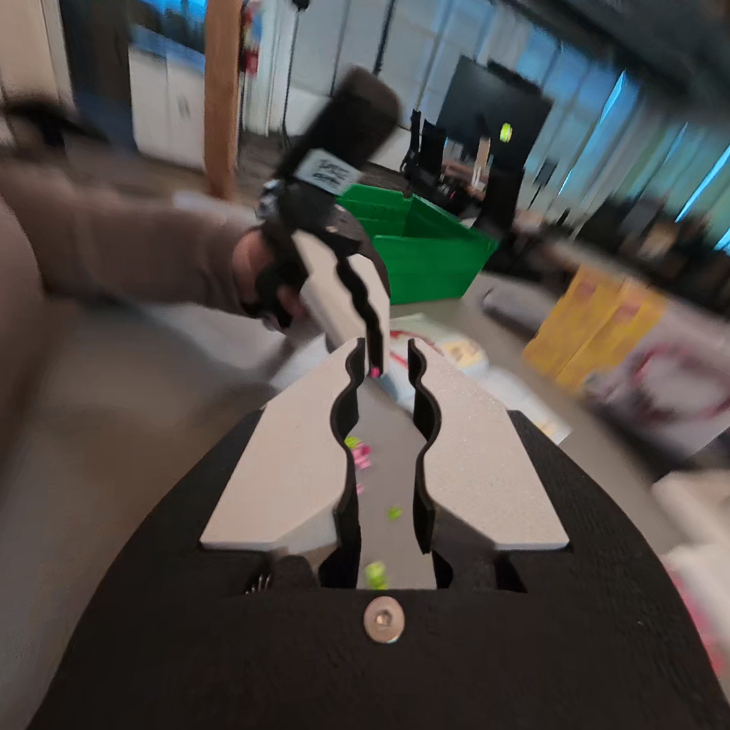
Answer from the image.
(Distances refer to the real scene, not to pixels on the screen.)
the spot at (176, 173) to the spot at (181, 468) straight line: 361.2 cm
true distance the spot at (520, 460) to the spot at (1, 42): 385.2 cm
camera-to-spot at (220, 125) distance: 245.5 cm
distance camera to the spot at (181, 468): 23.1 cm
measured depth of the spot at (32, 217): 27.9 cm
